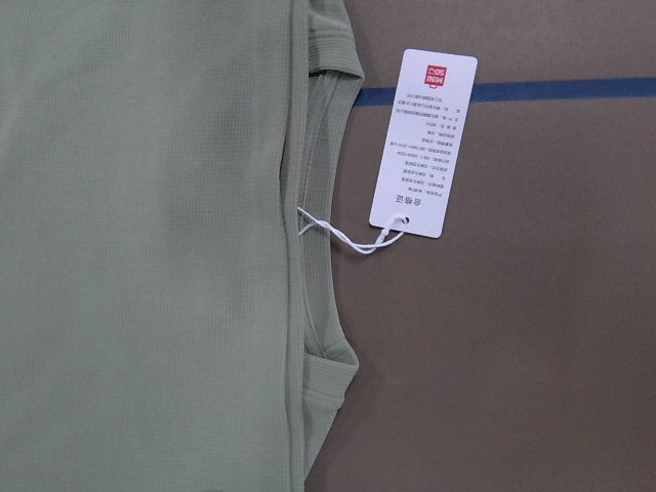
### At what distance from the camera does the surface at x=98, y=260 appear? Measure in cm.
Roughly 28.8 cm.

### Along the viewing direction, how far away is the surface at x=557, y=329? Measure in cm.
I'd estimate 25.0 cm.

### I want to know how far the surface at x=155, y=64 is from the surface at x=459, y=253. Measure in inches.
I get 8.3 in.

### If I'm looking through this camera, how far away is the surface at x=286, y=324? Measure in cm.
About 27.0 cm from the camera.

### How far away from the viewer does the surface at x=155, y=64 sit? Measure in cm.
28.4 cm from the camera.

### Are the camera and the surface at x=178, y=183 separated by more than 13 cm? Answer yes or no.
yes

